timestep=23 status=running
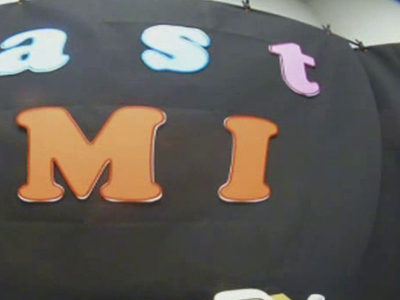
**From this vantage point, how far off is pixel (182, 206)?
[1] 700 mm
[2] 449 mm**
[1]

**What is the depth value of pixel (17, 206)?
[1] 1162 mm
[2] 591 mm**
[2]

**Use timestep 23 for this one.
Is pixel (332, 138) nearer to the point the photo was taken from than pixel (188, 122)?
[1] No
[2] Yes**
[1]

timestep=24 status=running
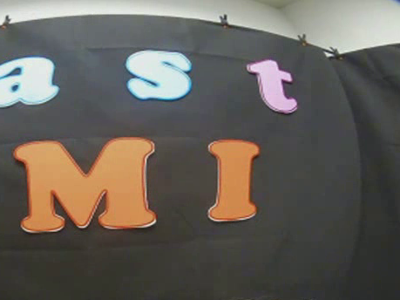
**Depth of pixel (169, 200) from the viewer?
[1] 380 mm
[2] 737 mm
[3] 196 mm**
[2]

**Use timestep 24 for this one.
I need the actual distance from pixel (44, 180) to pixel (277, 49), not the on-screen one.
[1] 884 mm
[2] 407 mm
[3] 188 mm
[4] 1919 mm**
[1]

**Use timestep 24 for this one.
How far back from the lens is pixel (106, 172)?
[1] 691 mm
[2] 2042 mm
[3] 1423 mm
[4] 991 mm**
[1]

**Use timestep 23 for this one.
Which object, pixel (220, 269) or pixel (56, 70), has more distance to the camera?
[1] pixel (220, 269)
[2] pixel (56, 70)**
[1]

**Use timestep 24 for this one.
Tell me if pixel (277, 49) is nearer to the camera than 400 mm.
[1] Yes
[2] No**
[2]

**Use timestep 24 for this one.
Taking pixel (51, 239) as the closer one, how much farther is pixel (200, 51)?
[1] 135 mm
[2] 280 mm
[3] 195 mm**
[3]

